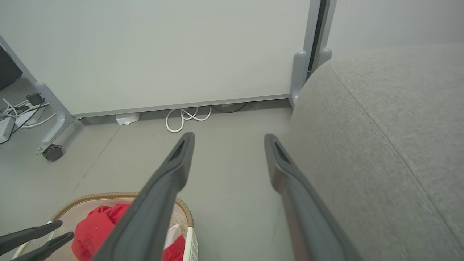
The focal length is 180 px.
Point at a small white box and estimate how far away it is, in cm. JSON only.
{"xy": [127, 118], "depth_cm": 77.2}
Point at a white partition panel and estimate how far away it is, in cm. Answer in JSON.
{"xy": [163, 54], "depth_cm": 57.4}
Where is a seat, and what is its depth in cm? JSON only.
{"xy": [381, 127], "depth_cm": 17.5}
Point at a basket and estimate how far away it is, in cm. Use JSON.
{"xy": [183, 210], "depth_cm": 32.2}
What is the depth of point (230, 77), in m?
0.631
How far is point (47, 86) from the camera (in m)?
0.647
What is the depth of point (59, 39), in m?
0.532
